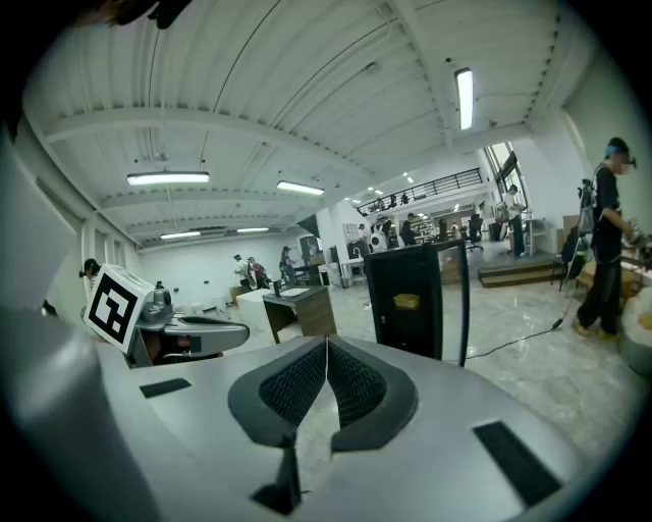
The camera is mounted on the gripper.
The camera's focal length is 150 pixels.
front-most of the spot at (277, 149), the container at (408, 301):
the container at (408, 301)
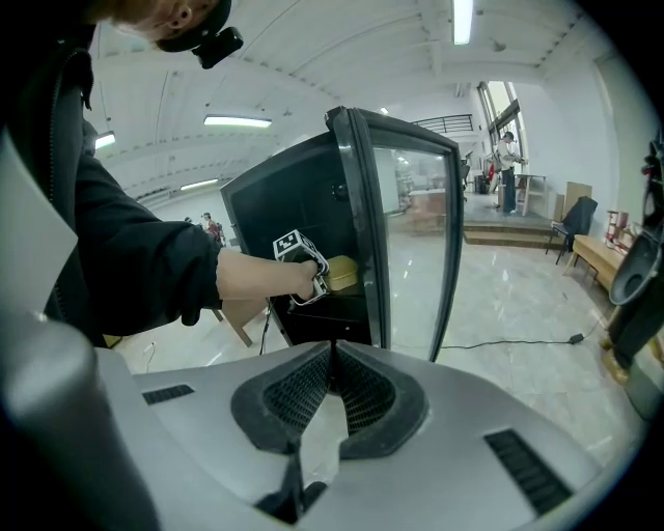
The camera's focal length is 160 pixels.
front-most of the spot at (253, 244), the spot at (222, 142):
the spot at (253, 244)
